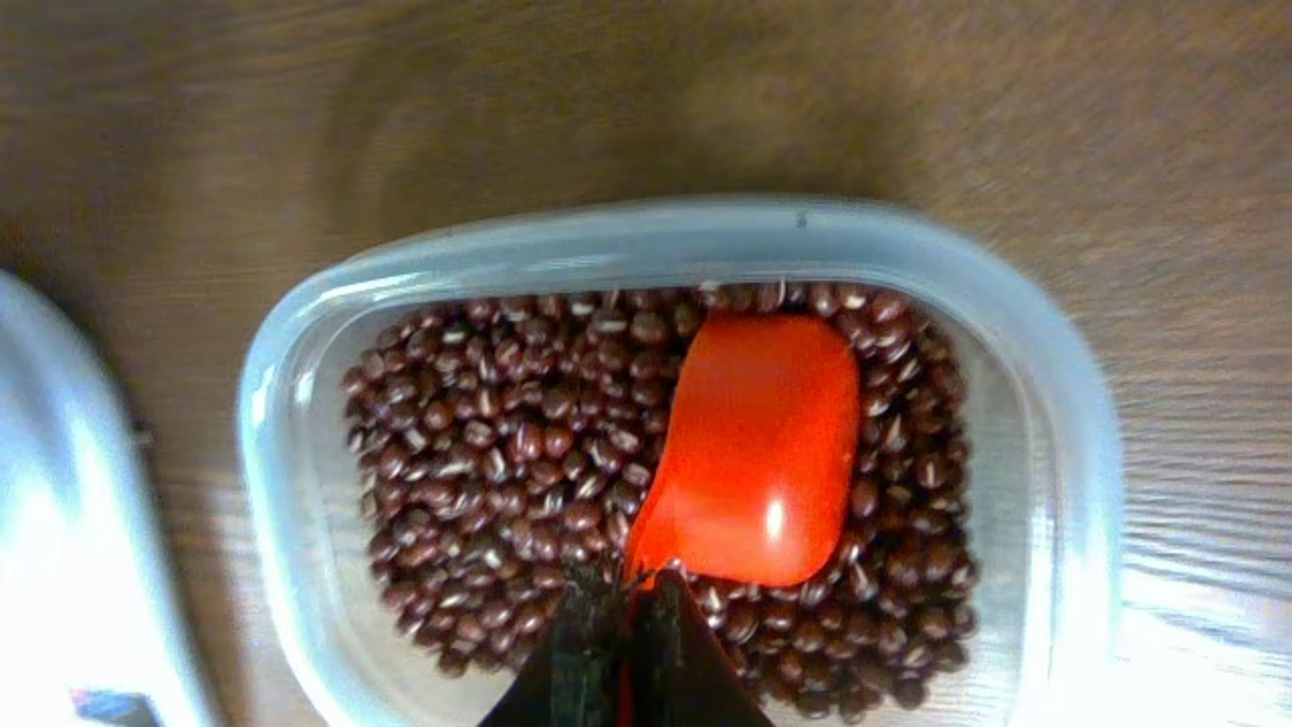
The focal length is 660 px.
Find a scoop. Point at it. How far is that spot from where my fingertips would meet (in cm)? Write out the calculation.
Where the fingertips would meet: pixel (639, 602), depth: about 9.5 cm
Scoop: pixel (741, 507), depth: about 11.8 cm
Ahead = object depth - fingertip depth = 11.8 - 9.5 = 2.3 cm
Right of the fingertips: about 1.8 cm
Down from the fingertips: about -0.9 cm
Distance = sqrt(ahead^2 + right^2 + down^2) = sqrt(2.3^2 + 1.8^2 + (-0.9)^2) = 3.1 cm
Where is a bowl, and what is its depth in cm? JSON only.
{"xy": [747, 239], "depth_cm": 9.8}
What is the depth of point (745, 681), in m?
0.14
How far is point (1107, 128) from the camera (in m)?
0.14
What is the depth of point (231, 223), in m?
0.22
